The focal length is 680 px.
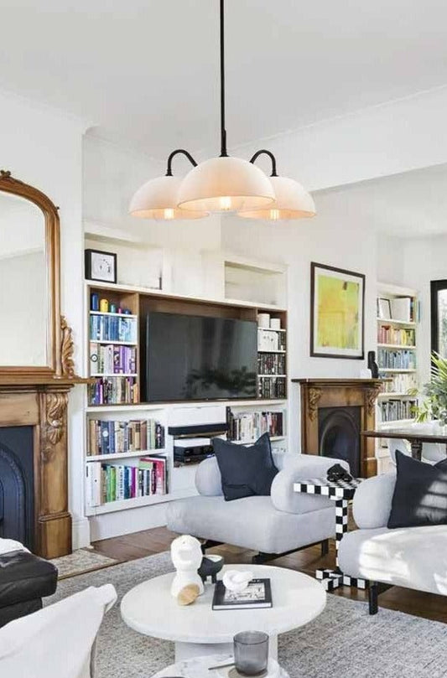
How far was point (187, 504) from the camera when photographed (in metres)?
4.26

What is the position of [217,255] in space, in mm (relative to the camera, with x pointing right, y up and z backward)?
(-51, 727, -5922)

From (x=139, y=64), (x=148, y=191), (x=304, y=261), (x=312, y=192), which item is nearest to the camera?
(x=148, y=191)

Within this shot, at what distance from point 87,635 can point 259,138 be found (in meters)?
4.30

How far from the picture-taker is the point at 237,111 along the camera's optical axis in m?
4.60

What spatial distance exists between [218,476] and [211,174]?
2316 millimetres

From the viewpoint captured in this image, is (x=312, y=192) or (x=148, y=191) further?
(x=312, y=192)

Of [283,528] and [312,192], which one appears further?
[312,192]

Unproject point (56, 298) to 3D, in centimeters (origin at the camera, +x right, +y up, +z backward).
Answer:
(-112, 27, -458)

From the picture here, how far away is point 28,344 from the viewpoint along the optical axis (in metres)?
4.45

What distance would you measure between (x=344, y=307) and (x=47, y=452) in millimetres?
4018

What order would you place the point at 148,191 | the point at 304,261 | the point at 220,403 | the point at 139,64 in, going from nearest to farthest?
the point at 148,191, the point at 139,64, the point at 220,403, the point at 304,261

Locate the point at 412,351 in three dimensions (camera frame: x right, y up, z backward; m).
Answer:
(2.48, -0.17, -8.98)

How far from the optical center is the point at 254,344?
618 centimetres

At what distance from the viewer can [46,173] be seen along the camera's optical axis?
15.1 feet

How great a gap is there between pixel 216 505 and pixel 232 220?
9.64 feet

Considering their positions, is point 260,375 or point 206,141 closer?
point 206,141

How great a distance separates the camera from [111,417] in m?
5.26

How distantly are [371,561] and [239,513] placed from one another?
0.91 m

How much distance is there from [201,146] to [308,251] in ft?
6.63

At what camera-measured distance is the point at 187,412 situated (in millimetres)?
5516

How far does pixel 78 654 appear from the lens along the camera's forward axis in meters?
1.40

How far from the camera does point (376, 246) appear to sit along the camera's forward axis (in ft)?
26.8
